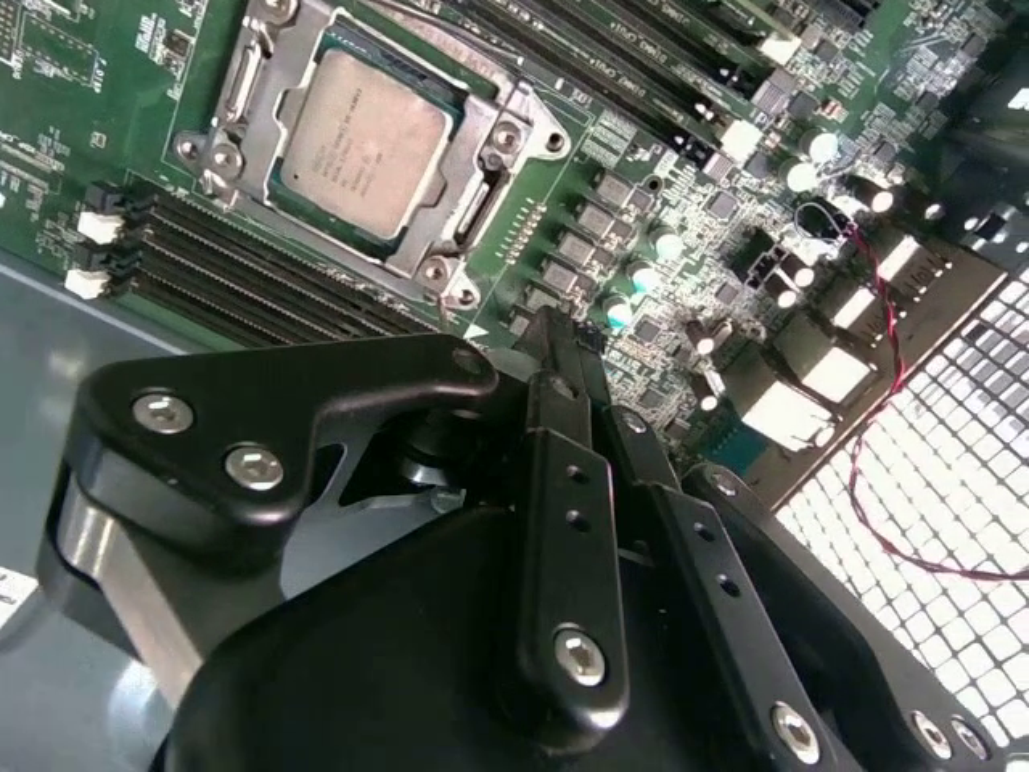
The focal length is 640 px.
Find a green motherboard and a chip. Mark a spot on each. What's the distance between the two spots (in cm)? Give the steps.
Green motherboard: at (660, 132), depth ≈ 17.9 cm
Chip: at (370, 140), depth ≈ 18.0 cm
Offset in the image plane ≈ 8.2 cm
Depth offset = 18.0 - 17.9 = 0.1 cm
Straight-line distance = sqrt(offset in the image plane^2 + depth offset^2) = sqrt(8.2^2 + 0.1^2) = 8.2 cm
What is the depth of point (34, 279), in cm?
20.7
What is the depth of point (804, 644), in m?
0.094
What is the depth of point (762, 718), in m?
0.064
